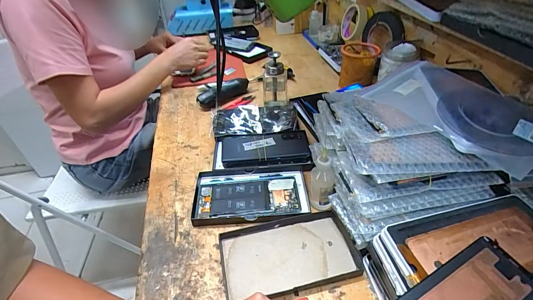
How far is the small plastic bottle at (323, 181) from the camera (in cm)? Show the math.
Edge pixels: (323, 146), (320, 210)
Real size across the line of sight ~ 9.4 cm
Size in pixels = sqrt((323 - 320)**2 + (210 - 146)**2) = 64 px
Focal length ~ 290 px
Depth = focal length * real size / size in pixels = 290 * 9.4 / 64 = 42.6 cm
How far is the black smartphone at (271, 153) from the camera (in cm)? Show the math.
Edge pixels: (221, 154), (309, 148)
Real size across the line of sight ~ 16.8 cm
Size in pixels = sqrt((309 - 221)**2 + (154 - 148)**2) = 88 px
Depth = focal length * real size / size in pixels = 290 * 16.8 / 88 = 55.4 cm
